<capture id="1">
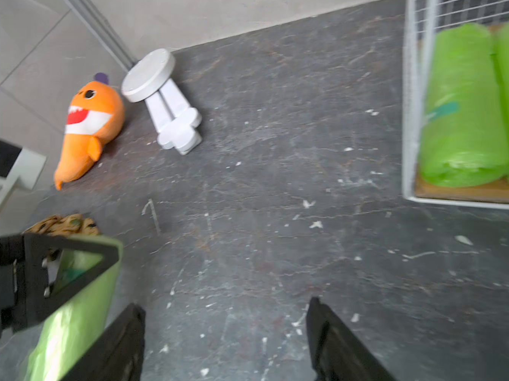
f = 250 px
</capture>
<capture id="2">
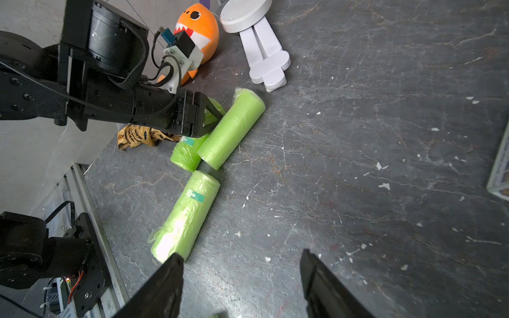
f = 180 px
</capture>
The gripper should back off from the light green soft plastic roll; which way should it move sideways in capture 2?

right

